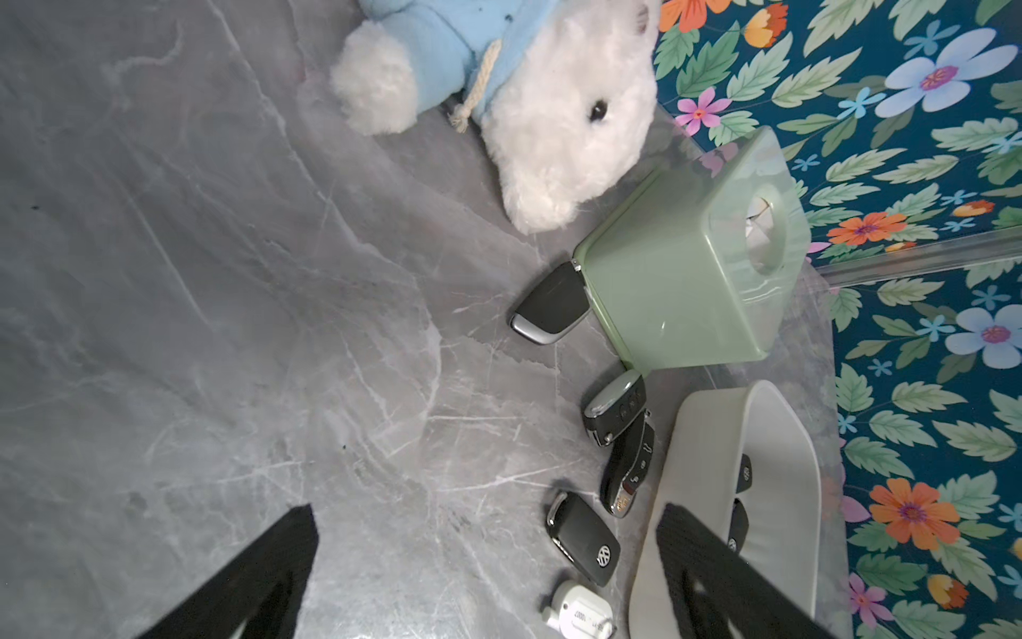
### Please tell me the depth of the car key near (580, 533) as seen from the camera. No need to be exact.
237 mm

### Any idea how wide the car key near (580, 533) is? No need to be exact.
34 mm

